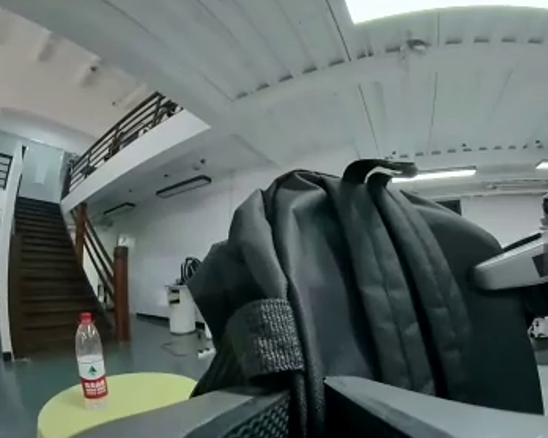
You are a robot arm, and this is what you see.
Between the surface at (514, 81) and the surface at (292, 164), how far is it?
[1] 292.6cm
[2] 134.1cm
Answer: [1] 292.6cm
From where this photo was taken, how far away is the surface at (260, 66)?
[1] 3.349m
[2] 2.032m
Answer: [2] 2.032m
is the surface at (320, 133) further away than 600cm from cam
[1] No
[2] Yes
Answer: [1] No
